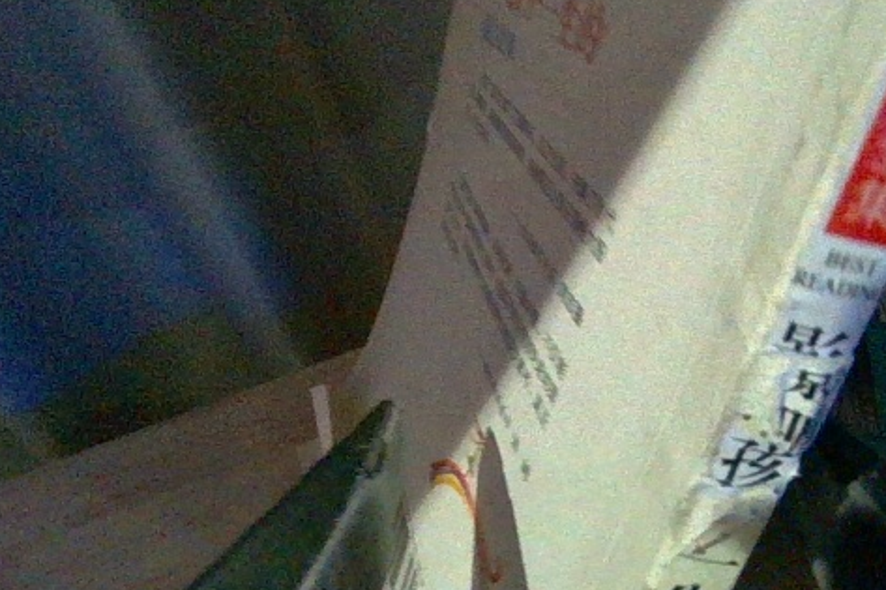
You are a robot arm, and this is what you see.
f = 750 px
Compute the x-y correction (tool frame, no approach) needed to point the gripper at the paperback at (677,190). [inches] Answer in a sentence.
Shift 0.3in right and 1.4in up.
